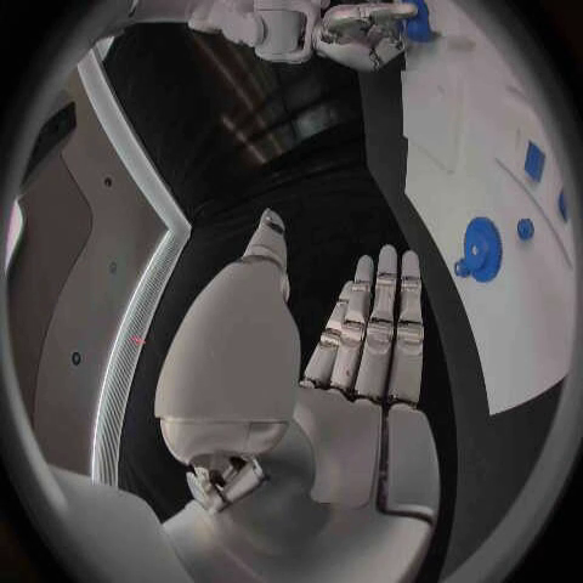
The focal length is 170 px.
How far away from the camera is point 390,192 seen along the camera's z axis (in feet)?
1.28

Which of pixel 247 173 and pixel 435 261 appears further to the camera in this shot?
pixel 247 173

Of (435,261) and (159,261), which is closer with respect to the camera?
(435,261)

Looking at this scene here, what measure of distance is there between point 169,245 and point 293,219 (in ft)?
4.13

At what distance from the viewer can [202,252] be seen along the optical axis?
1.28m

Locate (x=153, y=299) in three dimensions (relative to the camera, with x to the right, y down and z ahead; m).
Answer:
(-1.275, 0.059, 1.178)

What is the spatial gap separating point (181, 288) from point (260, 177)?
97.5 cm

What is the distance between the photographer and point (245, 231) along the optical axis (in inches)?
45.68

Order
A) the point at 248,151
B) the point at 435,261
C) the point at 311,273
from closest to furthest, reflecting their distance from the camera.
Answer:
the point at 435,261, the point at 311,273, the point at 248,151

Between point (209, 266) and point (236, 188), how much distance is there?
60.2 centimetres

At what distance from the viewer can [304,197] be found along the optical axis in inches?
43.19

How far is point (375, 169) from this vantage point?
1.497 ft

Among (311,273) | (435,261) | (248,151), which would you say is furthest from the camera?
(248,151)

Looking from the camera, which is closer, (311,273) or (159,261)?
(311,273)

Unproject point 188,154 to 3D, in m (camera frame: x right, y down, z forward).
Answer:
(-0.878, -0.921, 1.034)

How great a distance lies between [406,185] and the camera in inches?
11.39

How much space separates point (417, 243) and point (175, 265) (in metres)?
1.84

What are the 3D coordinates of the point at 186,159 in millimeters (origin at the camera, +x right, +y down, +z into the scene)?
(-922, -911, 1066)

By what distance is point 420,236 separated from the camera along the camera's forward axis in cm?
28.1

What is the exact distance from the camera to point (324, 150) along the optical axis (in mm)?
982

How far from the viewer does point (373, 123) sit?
0.36 meters

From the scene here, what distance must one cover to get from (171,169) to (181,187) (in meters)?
0.18

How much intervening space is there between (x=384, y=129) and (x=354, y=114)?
27.61 inches
